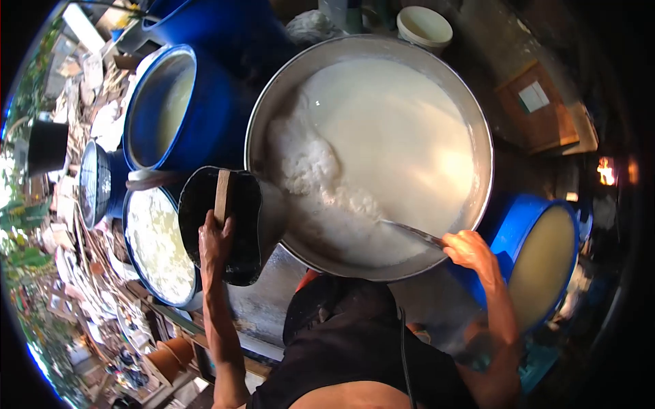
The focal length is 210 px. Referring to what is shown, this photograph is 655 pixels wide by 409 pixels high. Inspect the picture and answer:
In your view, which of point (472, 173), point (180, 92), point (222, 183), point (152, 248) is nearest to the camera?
point (222, 183)

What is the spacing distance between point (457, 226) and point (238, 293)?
169.1 cm

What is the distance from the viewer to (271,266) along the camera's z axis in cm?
153.9

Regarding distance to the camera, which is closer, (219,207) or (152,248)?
(219,207)

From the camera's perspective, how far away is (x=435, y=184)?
646 mm

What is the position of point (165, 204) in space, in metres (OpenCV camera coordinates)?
(-0.549, 0.002, 0.628)

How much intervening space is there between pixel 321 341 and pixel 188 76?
1176mm

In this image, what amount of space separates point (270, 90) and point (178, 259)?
2.255 ft

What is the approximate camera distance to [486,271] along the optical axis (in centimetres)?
30.3

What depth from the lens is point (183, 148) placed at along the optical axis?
0.617 meters

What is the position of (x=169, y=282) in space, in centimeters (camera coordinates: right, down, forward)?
(-60.5, 32.5, 66.8)

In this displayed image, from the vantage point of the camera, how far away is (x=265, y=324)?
161.5cm

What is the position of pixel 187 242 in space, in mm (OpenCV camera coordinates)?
(-334, 103, 473)

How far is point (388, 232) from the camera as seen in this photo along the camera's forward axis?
0.682 meters

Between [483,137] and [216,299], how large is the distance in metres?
0.872

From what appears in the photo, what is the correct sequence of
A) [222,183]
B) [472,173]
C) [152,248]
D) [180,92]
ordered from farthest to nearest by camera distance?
[180,92] → [152,248] → [472,173] → [222,183]

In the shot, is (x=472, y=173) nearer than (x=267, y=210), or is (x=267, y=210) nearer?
(x=267, y=210)

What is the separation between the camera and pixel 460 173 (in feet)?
2.000

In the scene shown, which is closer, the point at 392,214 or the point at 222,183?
the point at 222,183

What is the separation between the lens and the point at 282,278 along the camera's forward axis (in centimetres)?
153.9

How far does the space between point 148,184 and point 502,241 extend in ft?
4.173

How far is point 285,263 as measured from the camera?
1522 millimetres

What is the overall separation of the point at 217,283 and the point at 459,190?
2.636 ft
